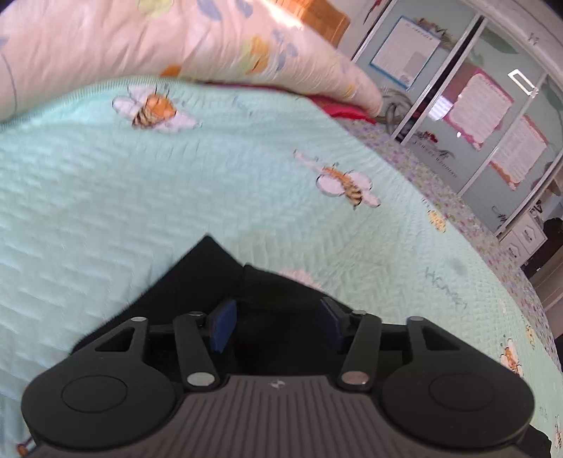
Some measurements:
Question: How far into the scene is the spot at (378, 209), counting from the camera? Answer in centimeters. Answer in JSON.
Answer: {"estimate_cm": 45}

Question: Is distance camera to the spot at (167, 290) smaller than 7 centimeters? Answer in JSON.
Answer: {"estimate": false}

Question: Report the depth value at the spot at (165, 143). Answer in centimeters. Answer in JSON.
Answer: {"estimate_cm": 28}

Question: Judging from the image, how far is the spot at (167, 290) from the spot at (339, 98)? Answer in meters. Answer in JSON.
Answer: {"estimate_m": 0.96}

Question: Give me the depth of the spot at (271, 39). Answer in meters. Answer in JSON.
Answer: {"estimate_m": 0.41}

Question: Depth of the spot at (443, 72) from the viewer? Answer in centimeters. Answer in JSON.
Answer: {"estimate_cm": 149}

